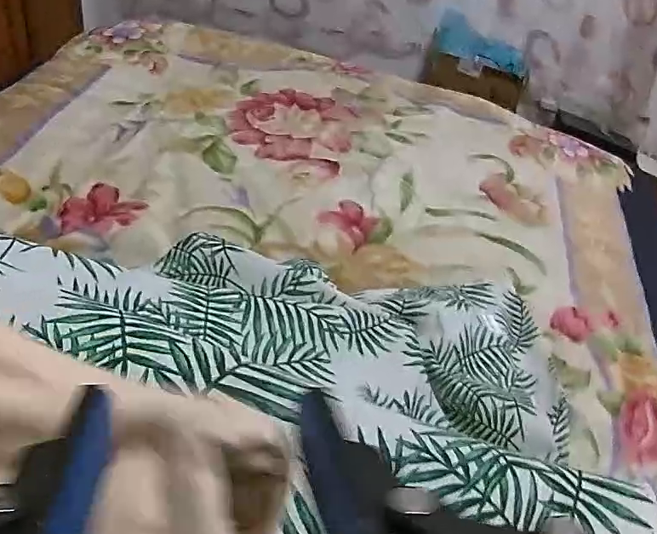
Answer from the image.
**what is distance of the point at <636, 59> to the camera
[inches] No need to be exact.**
about 61 inches

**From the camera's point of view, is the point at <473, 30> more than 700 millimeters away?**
yes

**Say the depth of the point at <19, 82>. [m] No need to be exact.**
about 1.00 meters

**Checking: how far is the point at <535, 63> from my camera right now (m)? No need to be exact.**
about 1.69 meters

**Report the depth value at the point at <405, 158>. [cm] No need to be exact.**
about 105 centimeters

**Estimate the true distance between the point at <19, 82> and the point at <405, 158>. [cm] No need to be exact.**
about 86 centimeters

